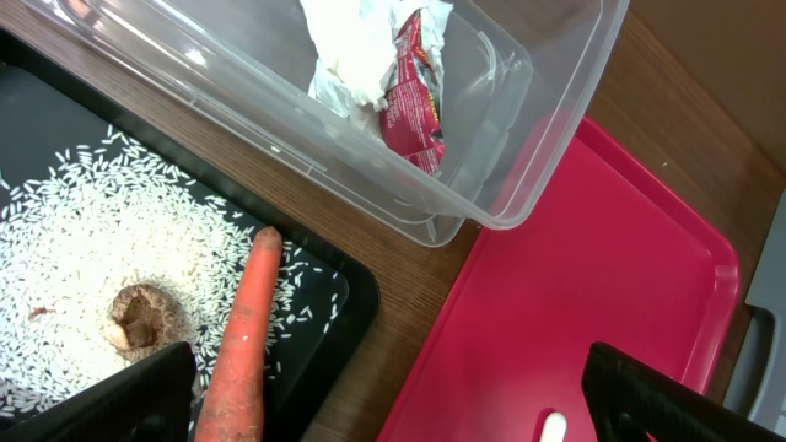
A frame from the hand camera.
By how much, and which way, is the red serving tray @ (612, 271) off to the side of the gripper?
Answer:
Right 20.4 cm
How much more forward travel do the fingers need to be level with the black tray @ (62, 116)?
Answer:
16.1 cm
How much further along its pointing direction must the tool tip go to reach the level of the red serving tray @ (612, 271)?
Answer:
24.1 cm
Is the red wrapper inside 30 cm of the manipulator's finger tips? (Y/N)
Answer:
Y
Up or down in the image to point at the black tray @ (62, 116)?
Answer:
Up
Does the black tray @ (62, 116) appear on the left or right relative to the tool tip?
Answer:
Left
